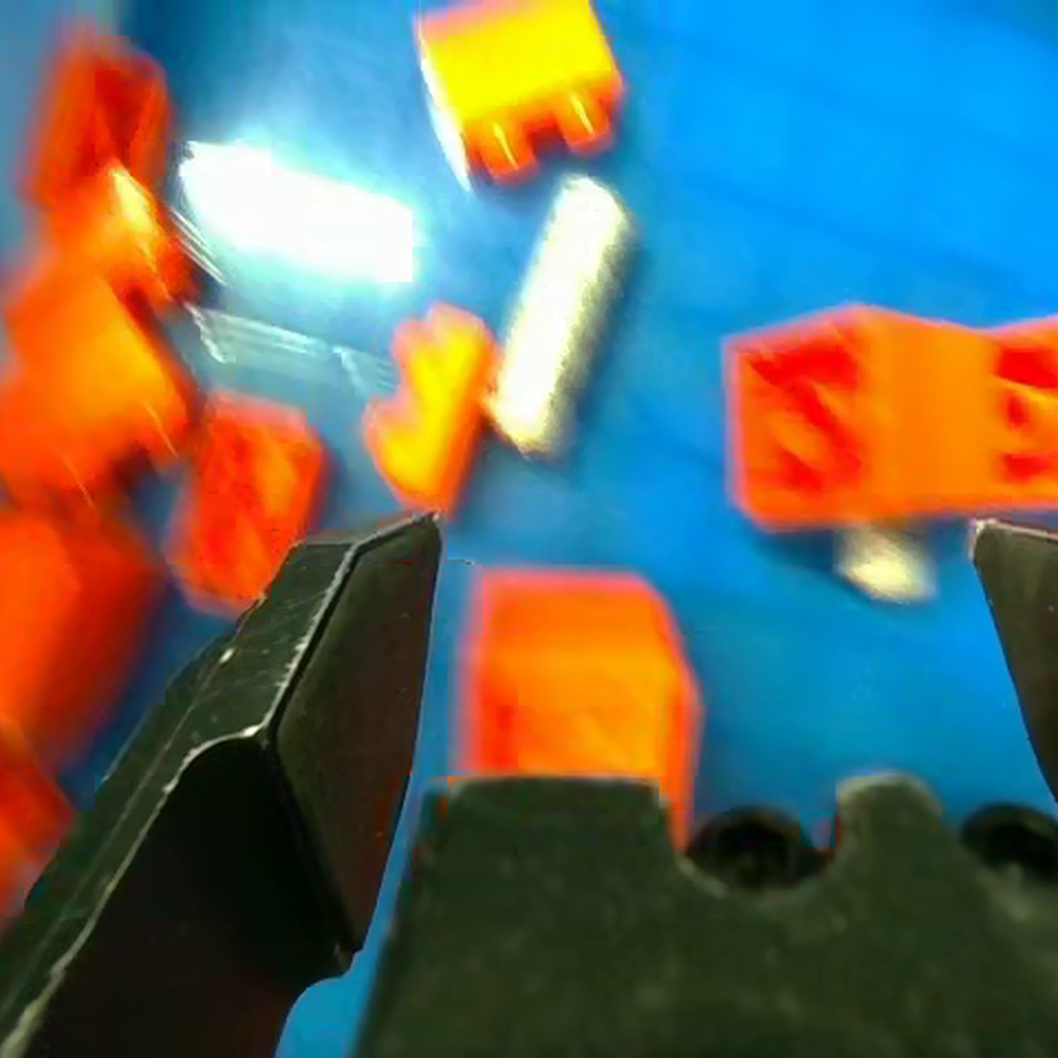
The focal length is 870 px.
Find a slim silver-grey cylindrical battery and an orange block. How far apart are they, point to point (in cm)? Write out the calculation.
Slim silver-grey cylindrical battery: at (554, 331), depth ≈ 14.8 cm
Orange block: at (519, 71), depth ≈ 14.9 cm
Offset across the image ≈ 4.6 cm
Depth offset = 14.9 − 14.8 = 0.1 cm
Distance = √(offset across the image² + depth offset²) = √(4.6² + 0.1²) = 4.6 cm
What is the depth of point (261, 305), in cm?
15.0
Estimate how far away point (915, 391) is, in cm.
13.3
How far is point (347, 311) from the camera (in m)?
0.153
